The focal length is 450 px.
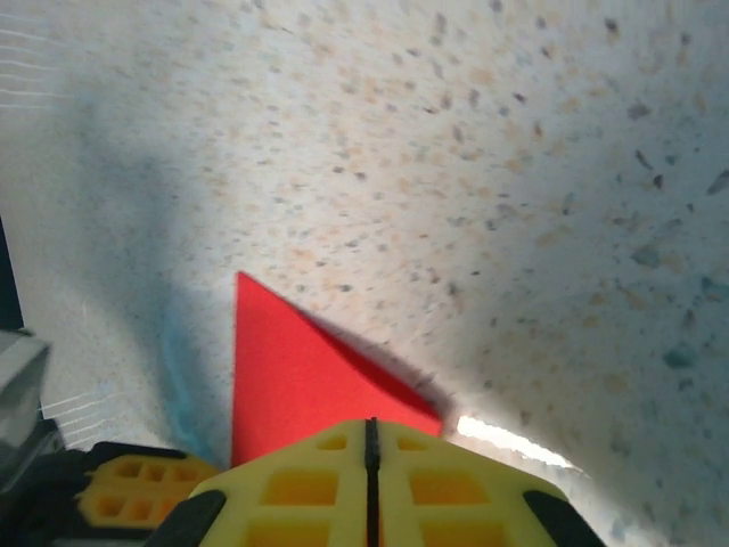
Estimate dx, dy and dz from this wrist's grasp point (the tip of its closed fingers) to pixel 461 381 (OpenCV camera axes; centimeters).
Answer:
(2.1, -1.1, 1.0)

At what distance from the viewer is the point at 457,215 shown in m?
0.095

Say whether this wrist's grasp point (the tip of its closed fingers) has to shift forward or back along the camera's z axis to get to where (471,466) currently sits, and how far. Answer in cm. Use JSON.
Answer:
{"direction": "back", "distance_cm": 2.4}

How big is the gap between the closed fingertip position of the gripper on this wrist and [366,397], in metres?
0.031

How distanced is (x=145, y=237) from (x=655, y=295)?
0.222 meters

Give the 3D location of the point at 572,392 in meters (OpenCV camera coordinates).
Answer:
(0.039, 0.022, 0.085)

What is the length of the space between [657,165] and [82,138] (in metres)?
0.304

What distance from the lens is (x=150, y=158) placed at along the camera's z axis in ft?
0.665

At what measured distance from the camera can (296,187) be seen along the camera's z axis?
0.432 feet

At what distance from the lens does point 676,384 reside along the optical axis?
0.237 ft

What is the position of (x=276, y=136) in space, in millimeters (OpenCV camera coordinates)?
(-27, -43, 134)

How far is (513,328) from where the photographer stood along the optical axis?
3.59 inches

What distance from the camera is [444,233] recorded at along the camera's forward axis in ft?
0.323

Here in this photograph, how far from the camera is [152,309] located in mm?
236

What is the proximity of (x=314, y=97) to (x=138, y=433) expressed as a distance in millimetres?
275

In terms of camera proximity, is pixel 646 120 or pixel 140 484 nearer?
pixel 646 120

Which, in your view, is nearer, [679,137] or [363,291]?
[679,137]

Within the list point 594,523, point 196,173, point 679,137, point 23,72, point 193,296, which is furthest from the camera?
point 23,72

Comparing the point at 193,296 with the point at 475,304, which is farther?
the point at 193,296

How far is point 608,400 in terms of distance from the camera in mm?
80

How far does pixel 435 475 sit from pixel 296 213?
0.088 m

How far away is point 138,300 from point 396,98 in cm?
20.8

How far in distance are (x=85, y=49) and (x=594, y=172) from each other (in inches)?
10.58

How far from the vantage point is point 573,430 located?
0.086 meters

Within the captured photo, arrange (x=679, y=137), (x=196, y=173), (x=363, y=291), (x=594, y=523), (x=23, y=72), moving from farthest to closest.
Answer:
(x=23, y=72)
(x=196, y=173)
(x=363, y=291)
(x=594, y=523)
(x=679, y=137)

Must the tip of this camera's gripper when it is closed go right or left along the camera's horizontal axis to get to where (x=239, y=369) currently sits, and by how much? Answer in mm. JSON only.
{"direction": "left", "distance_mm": 51}

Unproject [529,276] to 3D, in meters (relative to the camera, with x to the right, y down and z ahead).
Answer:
(0.032, 0.000, 0.087)
